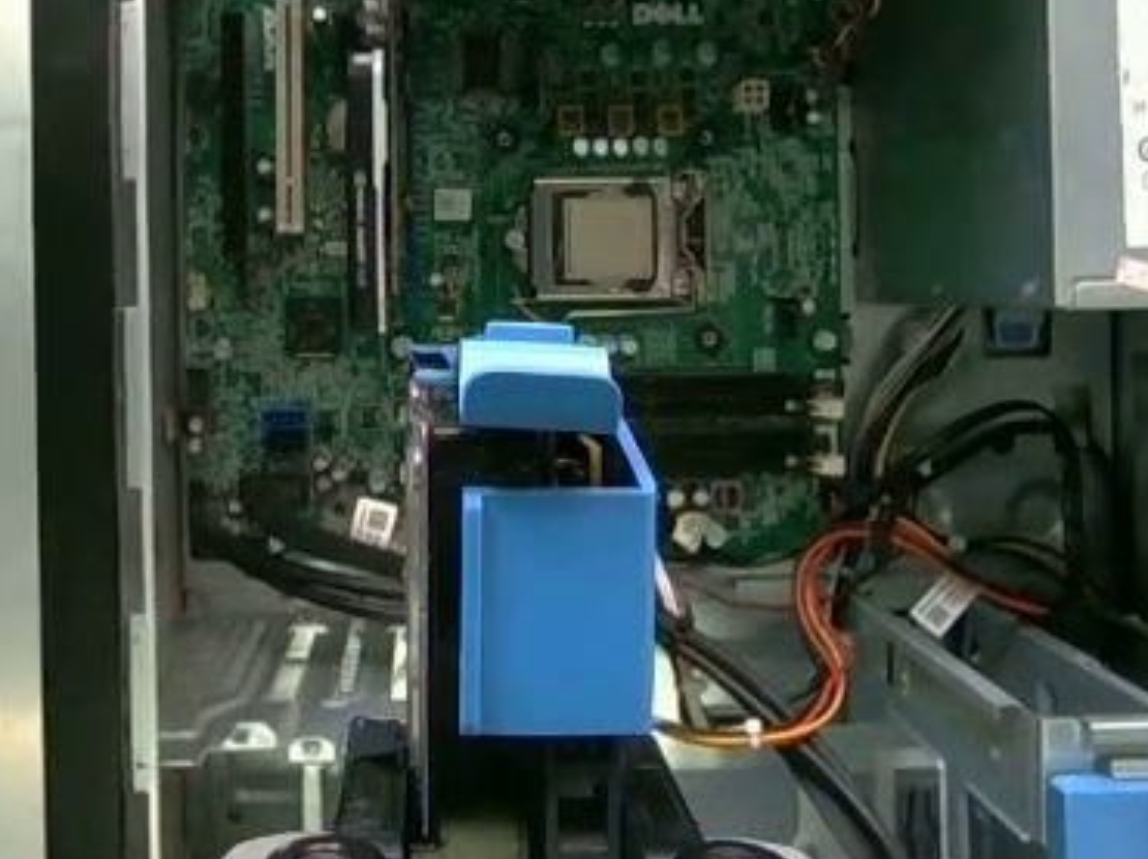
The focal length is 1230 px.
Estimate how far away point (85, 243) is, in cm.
29.8
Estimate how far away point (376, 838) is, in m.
0.118
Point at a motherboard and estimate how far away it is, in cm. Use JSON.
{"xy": [451, 131], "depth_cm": 45.4}
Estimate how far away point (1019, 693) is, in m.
0.418
